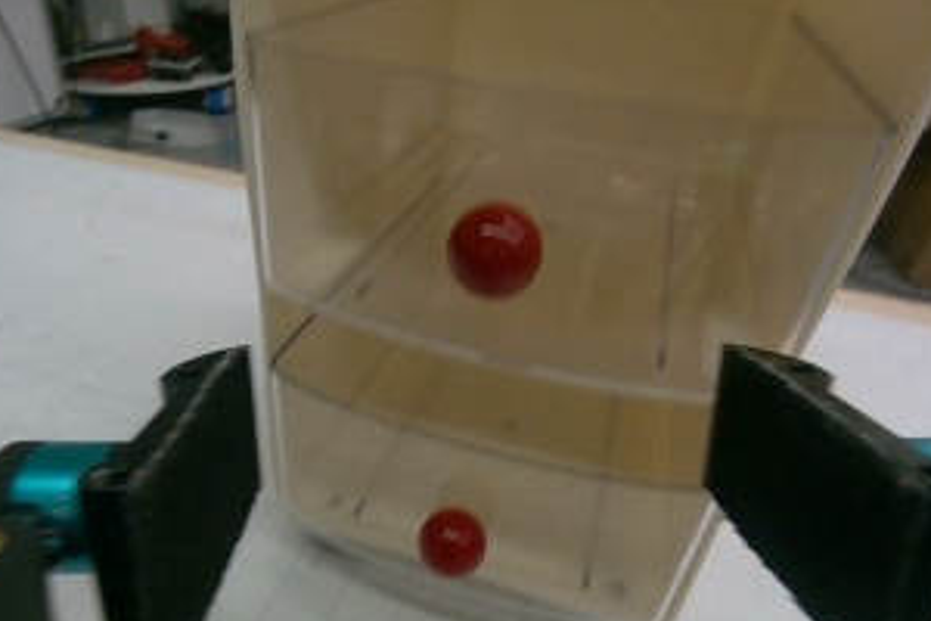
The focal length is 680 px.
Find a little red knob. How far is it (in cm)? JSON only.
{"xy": [451, 541], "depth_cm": 16.6}
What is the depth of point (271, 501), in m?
0.247
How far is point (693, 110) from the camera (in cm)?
25.0
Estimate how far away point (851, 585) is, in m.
0.074
